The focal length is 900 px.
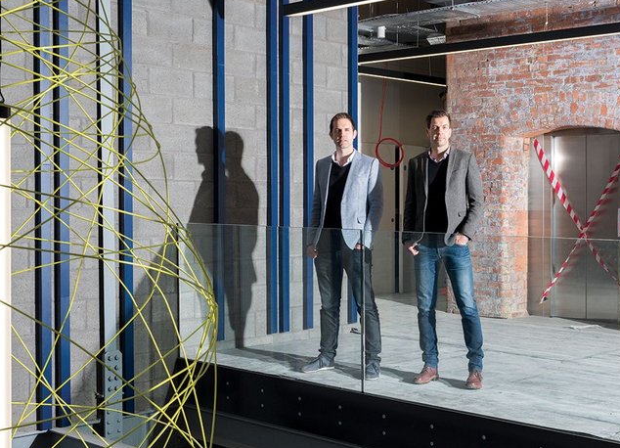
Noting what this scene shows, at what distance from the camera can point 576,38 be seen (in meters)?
8.15

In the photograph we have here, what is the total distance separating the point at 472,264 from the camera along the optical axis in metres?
4.70

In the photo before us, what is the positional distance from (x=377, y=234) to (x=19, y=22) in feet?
8.10

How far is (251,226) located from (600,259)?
231 cm

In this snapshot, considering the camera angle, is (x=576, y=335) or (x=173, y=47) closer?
(x=576, y=335)

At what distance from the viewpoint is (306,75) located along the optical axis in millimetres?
7221

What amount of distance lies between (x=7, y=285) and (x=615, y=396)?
141 inches

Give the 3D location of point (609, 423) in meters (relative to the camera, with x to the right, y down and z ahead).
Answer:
(1.38, 0.92, 4.13)

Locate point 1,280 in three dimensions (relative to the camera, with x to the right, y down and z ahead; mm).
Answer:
(-368, 67, 1079)

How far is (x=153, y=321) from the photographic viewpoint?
6.15m

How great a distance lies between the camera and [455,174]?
16.5 feet

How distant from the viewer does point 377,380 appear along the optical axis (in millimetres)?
5054

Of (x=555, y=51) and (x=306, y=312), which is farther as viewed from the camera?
(x=555, y=51)

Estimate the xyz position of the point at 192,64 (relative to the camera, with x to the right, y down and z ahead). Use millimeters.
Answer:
(-841, -1142, 6444)

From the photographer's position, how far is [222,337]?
19.4 ft

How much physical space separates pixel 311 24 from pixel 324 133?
88 cm

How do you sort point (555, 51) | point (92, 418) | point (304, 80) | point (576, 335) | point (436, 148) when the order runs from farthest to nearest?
1. point (555, 51)
2. point (304, 80)
3. point (92, 418)
4. point (436, 148)
5. point (576, 335)

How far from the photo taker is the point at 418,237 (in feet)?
15.7

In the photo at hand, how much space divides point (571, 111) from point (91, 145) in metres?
4.97

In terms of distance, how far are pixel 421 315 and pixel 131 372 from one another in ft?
7.36

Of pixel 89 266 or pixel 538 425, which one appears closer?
pixel 538 425

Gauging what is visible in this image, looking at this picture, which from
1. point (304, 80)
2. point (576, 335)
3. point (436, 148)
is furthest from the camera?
point (304, 80)

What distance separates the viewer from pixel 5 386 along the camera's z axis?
42.6 inches
